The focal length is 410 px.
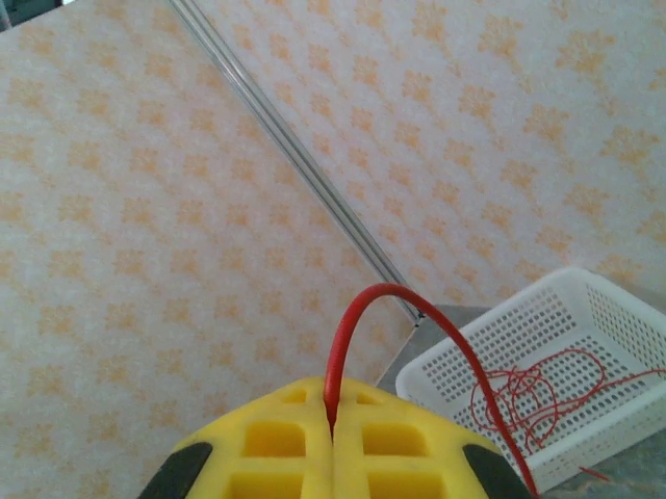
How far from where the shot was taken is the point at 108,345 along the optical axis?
0.696 metres

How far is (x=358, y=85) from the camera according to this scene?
0.670 m

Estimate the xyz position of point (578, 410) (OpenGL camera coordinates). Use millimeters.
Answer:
(330, -225, -552)

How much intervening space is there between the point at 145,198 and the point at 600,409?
2.606ft

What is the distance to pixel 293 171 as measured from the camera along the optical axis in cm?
90.4

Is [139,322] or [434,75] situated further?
[139,322]

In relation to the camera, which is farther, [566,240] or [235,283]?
[235,283]

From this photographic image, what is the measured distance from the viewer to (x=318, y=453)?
0.061 meters

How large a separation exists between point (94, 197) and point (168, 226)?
0.426 ft

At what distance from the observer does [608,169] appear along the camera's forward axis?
0.500 meters

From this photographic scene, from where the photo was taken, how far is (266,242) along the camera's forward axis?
85.9 cm

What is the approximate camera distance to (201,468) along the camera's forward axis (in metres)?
0.057

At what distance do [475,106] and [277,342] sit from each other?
1.921 feet

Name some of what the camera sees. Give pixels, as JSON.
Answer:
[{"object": "thin red cable", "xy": [359, 304]}]

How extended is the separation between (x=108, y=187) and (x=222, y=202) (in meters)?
0.202

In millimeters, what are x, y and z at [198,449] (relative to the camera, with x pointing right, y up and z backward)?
(-21, -31, -62)

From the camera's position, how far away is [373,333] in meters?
0.981

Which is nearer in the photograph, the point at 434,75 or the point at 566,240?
the point at 434,75
